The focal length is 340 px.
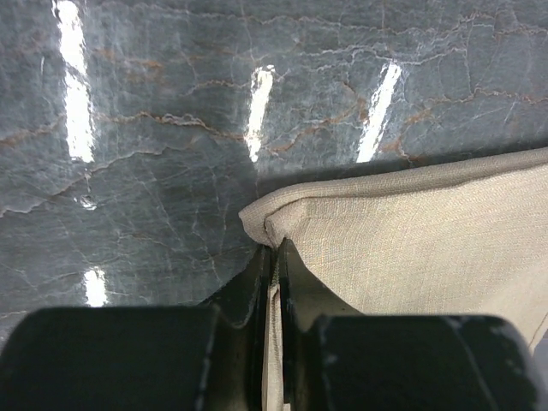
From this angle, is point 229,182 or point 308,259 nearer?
point 229,182

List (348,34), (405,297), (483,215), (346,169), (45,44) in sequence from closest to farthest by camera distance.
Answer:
(45,44) → (348,34) → (346,169) → (483,215) → (405,297)

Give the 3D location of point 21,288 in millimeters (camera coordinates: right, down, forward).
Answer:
(-100, 31, 129)

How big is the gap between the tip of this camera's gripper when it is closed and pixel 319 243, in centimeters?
2.1

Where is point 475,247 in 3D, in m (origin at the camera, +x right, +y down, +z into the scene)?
(0.108, 0.022, 0.182)

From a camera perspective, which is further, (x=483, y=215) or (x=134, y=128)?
(x=483, y=215)

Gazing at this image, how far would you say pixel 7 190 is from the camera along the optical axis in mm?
109

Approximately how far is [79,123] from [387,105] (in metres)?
0.110

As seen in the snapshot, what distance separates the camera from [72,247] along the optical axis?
12.6 centimetres

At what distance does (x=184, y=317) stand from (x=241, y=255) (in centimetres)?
11.8

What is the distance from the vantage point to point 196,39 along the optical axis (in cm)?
10.2

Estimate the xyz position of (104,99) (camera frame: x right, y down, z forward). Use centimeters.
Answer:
(-5.4, -3.3, 10.3)

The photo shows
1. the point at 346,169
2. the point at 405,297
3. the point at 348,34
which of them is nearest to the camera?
the point at 348,34

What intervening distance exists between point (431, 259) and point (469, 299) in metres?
0.055

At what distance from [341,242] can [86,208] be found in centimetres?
10.7

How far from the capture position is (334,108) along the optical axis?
126 mm

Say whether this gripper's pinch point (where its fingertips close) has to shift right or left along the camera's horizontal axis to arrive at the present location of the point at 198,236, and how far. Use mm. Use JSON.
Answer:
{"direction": "left", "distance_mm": 32}

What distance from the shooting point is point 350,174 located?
144 millimetres

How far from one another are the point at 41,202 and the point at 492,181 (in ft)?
0.615

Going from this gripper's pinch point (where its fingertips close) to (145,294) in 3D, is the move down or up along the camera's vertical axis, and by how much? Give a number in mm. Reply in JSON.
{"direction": "down", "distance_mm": 20}

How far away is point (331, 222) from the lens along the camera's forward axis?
0.150 metres

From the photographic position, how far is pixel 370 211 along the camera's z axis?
0.150 metres

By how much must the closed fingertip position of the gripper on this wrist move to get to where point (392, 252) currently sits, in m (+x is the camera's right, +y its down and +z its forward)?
(0.059, 0.004, 0.020)

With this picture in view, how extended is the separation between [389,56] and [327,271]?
9.9 centimetres

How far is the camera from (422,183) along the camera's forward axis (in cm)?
15.0

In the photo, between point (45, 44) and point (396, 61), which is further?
point (396, 61)

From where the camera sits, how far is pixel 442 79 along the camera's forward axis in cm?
13.2
